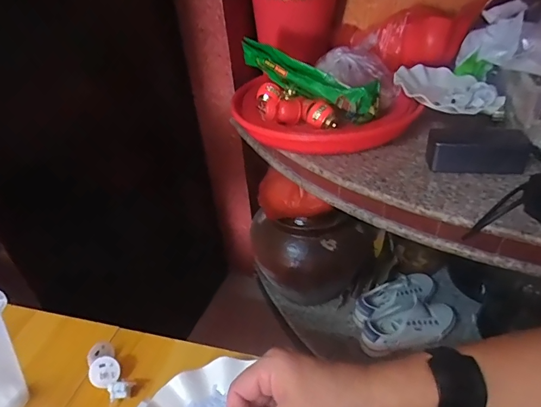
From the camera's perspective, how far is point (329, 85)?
0.71 m

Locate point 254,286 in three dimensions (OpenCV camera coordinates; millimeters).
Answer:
(-50, 257, 1228)

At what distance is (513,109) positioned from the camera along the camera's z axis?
2.200 ft

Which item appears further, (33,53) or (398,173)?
(33,53)

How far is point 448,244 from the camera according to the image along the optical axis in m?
0.54

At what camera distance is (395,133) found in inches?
25.49

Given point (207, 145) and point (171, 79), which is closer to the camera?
point (171, 79)

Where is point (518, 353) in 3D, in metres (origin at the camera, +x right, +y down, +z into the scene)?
(0.194, 0.117, 0.310)

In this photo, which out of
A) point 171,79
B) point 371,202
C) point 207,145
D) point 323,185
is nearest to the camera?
point 371,202

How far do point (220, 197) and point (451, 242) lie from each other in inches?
27.25

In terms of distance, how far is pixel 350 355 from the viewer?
955 millimetres

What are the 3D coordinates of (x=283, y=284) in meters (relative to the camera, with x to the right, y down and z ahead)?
(0.033, 0.198, 0.972)

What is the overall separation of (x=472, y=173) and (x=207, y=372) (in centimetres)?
46.2

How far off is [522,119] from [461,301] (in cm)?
58.5

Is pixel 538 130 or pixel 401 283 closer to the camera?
pixel 538 130

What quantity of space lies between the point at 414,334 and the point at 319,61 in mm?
650

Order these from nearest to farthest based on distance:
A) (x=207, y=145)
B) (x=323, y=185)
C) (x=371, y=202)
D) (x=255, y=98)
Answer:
(x=371, y=202), (x=323, y=185), (x=255, y=98), (x=207, y=145)

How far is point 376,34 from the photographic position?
79.0 centimetres

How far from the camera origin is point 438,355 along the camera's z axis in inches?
12.82

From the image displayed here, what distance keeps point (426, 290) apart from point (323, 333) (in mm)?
306

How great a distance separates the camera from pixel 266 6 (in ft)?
2.85

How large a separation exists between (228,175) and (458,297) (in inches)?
27.83

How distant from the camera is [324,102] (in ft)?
2.22
